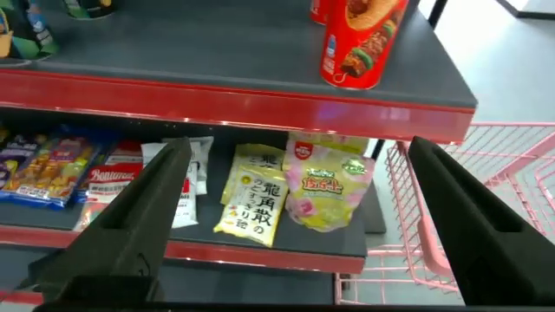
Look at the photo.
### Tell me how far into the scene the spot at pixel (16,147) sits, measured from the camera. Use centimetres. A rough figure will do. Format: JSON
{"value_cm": 75}

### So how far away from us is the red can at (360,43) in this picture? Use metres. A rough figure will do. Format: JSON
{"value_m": 0.25}

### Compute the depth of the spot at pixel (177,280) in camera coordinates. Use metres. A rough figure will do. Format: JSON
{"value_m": 0.94}

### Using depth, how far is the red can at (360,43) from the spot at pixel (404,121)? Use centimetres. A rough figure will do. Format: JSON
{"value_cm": 10}

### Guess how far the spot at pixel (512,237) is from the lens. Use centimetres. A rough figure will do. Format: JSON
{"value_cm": 8}

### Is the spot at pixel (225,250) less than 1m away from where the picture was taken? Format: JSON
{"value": true}

